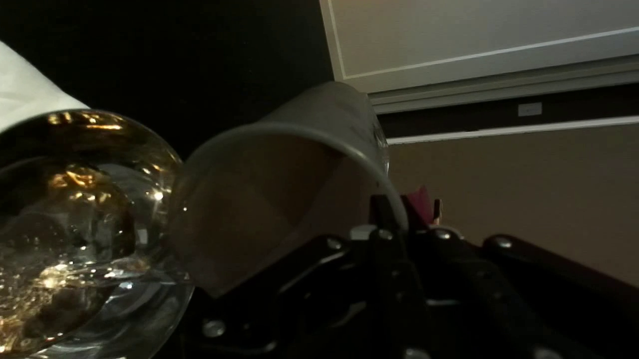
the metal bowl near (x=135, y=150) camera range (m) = 0.180
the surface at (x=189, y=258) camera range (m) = 0.173
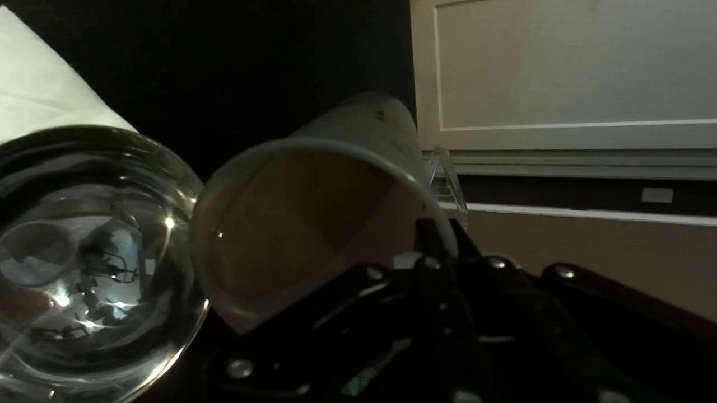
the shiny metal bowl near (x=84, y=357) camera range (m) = 0.180
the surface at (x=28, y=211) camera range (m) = 0.166
